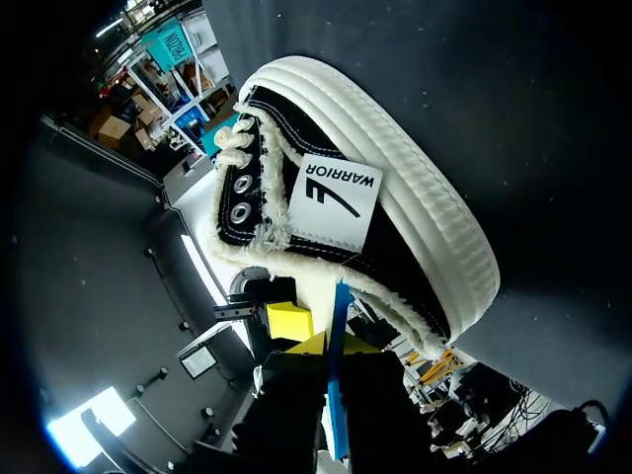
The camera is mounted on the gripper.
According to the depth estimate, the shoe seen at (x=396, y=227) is 8.5 centimetres from the camera.
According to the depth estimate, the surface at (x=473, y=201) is 7.2 centimetres from the camera.
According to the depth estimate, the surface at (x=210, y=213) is 9.7 centimetres from the camera.
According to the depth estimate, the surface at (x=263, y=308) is 19.6 centimetres from the camera.
